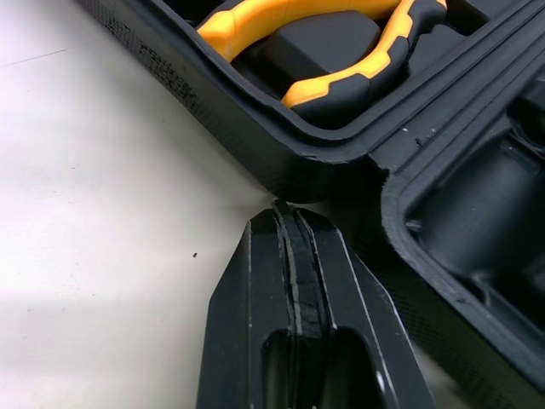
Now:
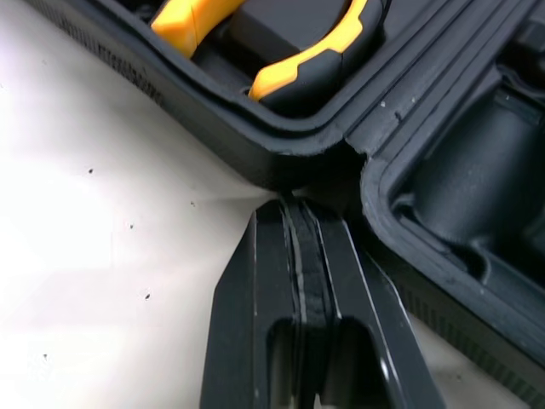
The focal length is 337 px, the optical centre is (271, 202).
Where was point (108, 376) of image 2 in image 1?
out of view
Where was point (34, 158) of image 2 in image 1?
[145, 204]
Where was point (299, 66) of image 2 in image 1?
moved
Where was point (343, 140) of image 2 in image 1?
moved
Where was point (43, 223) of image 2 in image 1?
[140, 281]
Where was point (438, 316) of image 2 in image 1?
on the gripper
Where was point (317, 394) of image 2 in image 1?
on the gripper
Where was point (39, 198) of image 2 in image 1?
[142, 251]
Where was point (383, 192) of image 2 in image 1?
moved
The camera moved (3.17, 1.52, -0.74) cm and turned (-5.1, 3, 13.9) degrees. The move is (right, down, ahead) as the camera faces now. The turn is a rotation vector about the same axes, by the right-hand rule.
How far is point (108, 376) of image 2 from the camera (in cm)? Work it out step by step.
Same point in image 1: out of view, so can't triangulate
Depth ~ 8.1 cm
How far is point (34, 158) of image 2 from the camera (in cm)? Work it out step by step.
Same point in image 1: (145, 204)
Lens distortion: small
With the camera's turn undone = (145, 204) rotated by (5.1, -3, -13.9) degrees = (125, 207)
Disparity in x = 125 - 34 = 91 px
Pixels from centre = 125 - 271 = -146 px
Depth = (focal length * move right - pixels from centre * move ahead) / disparity = (337 * 3.17 - (-146) * (-0.74)) / 91 = (1068.29 - 108.04) / 91 = 960.25 / 91 = 10.6 cm
